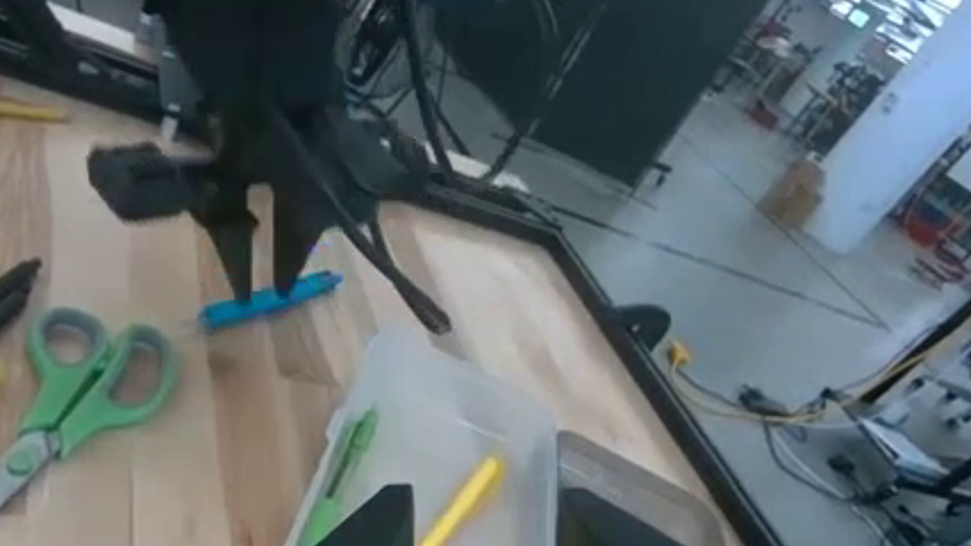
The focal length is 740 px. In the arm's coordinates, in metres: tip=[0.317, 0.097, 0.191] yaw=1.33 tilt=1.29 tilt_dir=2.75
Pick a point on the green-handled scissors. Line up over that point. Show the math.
Green-handled scissors: at (64, 417)
Going straight down, the gripper lands: below the picture
Offset right in the picture: about -0.091 m
Offset up in the picture: about 0.187 m
Picture right, in the arm's axes = (cos(yaw), sin(yaw)) = (cos(1.33), sin(1.33)) = (0.238, 0.971)
Picture up, in the arm's axes = (-sin(yaw), cos(yaw)) = (-0.971, 0.238)
Move = offset right * picture right + offset up * picture up = -0.091 * (0.238, 0.971) + 0.187 * (-0.971, 0.238) = (-0.203, -0.044) m
Goal = tip + move = (0.317, 0.097) + (-0.203, -0.044) = (0.114, 0.053) m
Length of the move = sqrt((-0.203)^2 + (-0.044)^2) = 0.208 m
Lined up before moving (within 0.02 m)? 0.208 >= 0.02, so no
